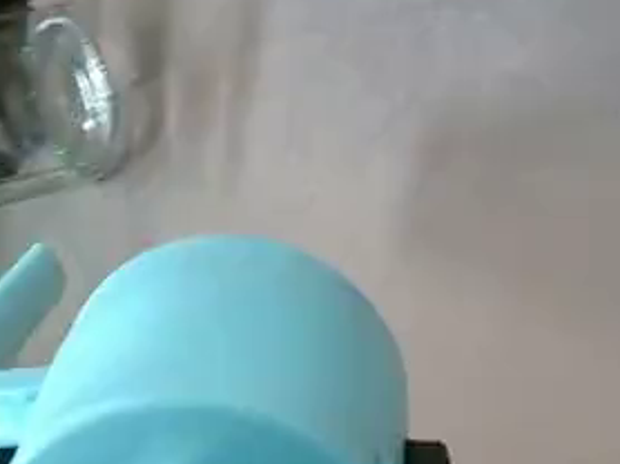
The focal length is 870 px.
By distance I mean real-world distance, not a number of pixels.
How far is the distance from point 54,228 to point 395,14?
0.250m

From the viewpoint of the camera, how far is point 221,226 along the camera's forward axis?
336mm

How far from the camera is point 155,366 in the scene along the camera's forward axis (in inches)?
4.62

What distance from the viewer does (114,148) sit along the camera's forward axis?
1.223 feet

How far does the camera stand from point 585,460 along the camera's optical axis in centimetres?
25.1

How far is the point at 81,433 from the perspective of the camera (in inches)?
4.42

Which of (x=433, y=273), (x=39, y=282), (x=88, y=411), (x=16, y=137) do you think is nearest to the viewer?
(x=88, y=411)

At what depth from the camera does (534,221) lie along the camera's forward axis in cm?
23.8

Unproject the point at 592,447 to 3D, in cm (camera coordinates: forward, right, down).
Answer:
(24.7, 7.8, 5.9)

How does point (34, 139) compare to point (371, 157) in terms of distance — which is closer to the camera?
point (371, 157)

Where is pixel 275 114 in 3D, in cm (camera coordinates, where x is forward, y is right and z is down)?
(29.6, -1.2, -4.1)

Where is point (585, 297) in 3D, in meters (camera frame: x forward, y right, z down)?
(0.234, 0.073, 0.017)

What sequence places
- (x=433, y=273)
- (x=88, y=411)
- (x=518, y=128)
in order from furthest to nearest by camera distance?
(x=433, y=273) → (x=518, y=128) → (x=88, y=411)

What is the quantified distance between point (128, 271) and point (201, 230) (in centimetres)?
20.1

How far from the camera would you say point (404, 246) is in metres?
0.273

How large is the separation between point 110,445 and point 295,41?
0.626 ft

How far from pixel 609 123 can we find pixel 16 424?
15.2cm

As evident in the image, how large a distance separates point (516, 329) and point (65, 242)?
256 mm

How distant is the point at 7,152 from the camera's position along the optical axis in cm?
34.9

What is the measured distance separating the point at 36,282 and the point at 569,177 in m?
0.137

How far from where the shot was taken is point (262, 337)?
0.124m

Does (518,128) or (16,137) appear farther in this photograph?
(16,137)
